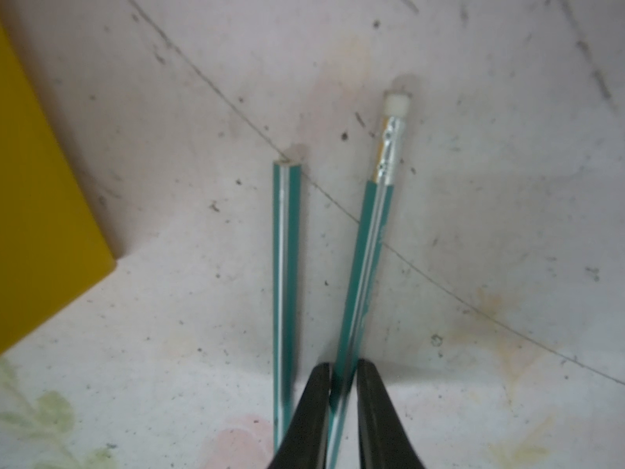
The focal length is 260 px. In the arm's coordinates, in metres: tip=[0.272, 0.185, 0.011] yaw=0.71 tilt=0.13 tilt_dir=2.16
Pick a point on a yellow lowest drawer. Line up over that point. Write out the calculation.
Yellow lowest drawer: pixel (41, 255)
Where the gripper would land: (342, 379)
Error right in the picture ≈ -0.069 m
Error up in the picture ≈ 0.054 m
Picture right, in the arm's axes = (cos(yaw), sin(yaw)) = (cos(0.71), sin(0.71)) = (0.758, 0.652)
Picture up, in the arm's axes = (-sin(yaw), cos(yaw)) = (-0.652, 0.758)
Move = error right · picture right + error up · picture up = -0.069 · (0.758, 0.652) + 0.054 · (-0.652, 0.758) = (-0.088, -0.004) m
Goal = tip + move = (0.272, 0.185) + (-0.088, -0.004) = (0.184, 0.181) m
Distance to move = √((-0.088)² + (-0.004)²) = 0.088 m
Lined up to begin with (within 0.02 m)? 0.088 ≥ 0.02, so no
